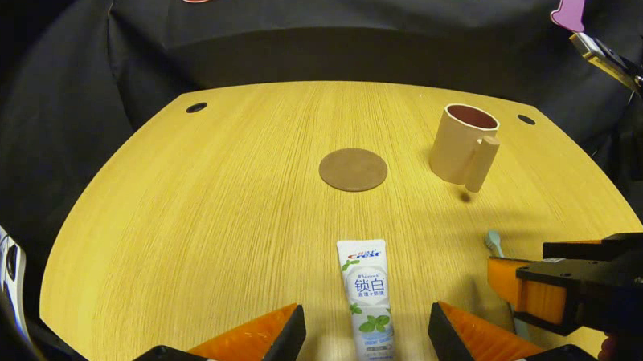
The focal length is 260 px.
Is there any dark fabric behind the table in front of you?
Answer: Yes, there is.
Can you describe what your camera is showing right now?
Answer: A light wooden table with a tube of Crest toothpaste, a round brown coaster and a beige mug on it, with black and orange gripper parts in the foreground and black cloth behind.
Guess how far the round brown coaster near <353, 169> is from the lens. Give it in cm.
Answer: I'd estimate 33.3 cm.
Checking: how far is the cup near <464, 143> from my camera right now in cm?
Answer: Maybe 26.5 cm.
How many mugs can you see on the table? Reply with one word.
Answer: One
